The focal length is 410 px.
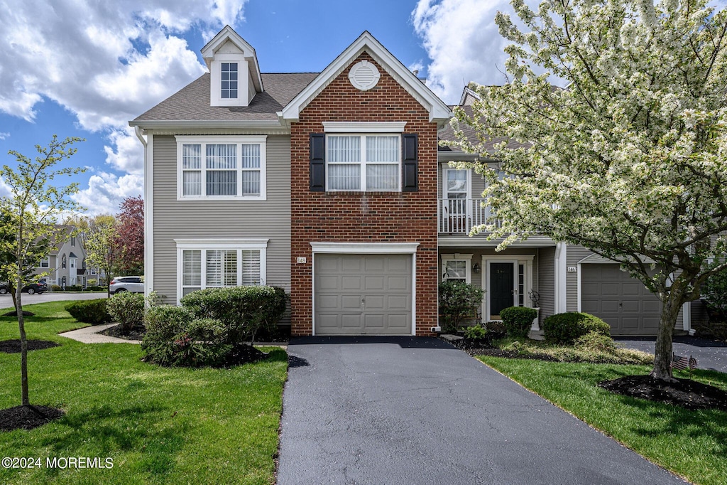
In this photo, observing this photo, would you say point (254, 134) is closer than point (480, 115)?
No

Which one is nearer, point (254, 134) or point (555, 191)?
point (555, 191)

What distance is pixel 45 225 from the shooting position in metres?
5.87

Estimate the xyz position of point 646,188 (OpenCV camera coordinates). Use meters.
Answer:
(3.54, -0.68, 5.10)

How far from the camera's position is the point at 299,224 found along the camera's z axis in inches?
428

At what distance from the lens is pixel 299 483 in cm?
383

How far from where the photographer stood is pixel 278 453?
4.39m

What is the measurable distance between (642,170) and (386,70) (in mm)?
7601

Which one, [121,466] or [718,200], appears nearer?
[121,466]

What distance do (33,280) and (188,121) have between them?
6.17 m

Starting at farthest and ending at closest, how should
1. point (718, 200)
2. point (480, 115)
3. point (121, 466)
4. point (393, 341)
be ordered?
point (393, 341)
point (480, 115)
point (718, 200)
point (121, 466)

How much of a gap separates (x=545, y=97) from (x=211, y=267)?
30.3 ft

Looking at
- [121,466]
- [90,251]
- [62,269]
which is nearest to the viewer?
[121,466]

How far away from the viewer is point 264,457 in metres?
4.21

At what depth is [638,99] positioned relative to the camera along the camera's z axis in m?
5.79

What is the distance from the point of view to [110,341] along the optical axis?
33.7 feet

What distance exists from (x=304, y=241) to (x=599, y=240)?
271 inches

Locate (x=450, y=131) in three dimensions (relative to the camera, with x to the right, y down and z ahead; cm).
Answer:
(298, -378, 1397)

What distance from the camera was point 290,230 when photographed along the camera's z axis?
11.5 m

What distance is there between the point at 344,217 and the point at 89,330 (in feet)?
28.0

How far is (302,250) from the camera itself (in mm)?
10875

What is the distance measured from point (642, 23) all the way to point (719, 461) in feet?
18.9

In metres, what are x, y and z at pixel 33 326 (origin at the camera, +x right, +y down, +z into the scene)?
(-10.19, 2.59, 12.56)
